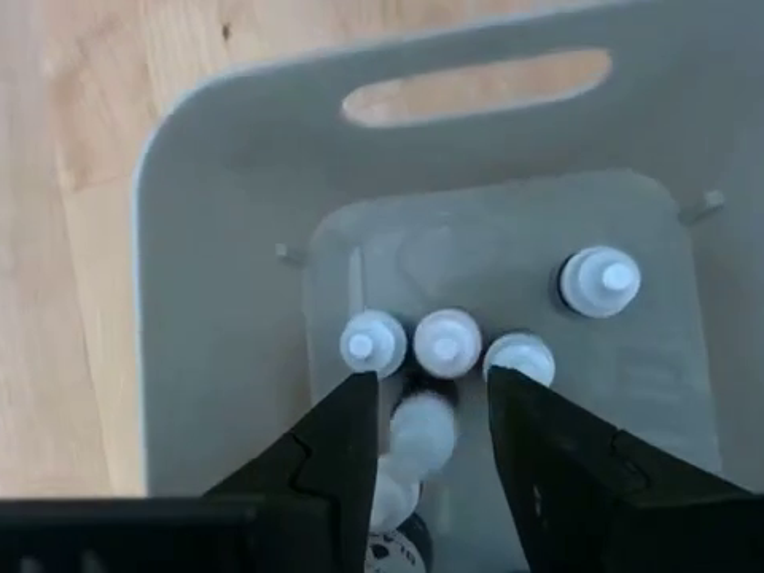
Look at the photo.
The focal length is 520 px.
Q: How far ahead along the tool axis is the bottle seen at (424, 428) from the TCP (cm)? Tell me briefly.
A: Estimated 1.7 cm.
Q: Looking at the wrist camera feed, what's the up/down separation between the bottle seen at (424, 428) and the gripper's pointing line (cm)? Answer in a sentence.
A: Moving 2.4 cm down aligns it.
